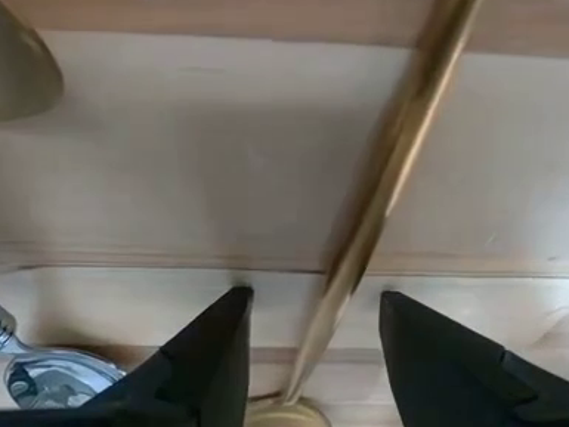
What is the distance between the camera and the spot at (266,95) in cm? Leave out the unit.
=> 7.3
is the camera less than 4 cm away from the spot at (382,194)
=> No.
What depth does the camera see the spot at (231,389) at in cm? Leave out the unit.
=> 7.7
